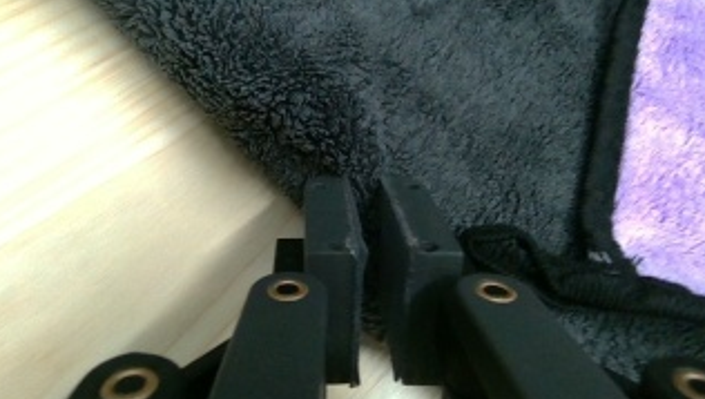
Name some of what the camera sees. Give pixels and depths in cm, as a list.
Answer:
- cloth (427, 56): 13.7 cm

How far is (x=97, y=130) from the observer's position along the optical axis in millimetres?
114

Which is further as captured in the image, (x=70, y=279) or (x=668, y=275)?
(x=668, y=275)

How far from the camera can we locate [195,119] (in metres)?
0.122

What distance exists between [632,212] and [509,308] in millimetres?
88

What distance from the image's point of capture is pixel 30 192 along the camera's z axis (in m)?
0.104

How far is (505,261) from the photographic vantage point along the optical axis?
0.318 ft

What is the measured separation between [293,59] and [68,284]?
0.068 m

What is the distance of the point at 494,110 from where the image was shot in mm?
137

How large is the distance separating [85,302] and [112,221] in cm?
1.8

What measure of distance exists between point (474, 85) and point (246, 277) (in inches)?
3.23

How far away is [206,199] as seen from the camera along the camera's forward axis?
115 mm

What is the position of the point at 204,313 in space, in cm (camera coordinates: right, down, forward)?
(-3.3, 2.5, 10.5)

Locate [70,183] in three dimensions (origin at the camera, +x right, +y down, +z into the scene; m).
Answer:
(-0.065, -0.004, 0.108)

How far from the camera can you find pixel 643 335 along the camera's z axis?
0.327 ft

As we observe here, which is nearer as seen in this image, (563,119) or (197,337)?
(197,337)

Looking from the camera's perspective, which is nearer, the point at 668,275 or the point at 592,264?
the point at 592,264

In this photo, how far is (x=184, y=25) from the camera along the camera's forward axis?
0.308 feet
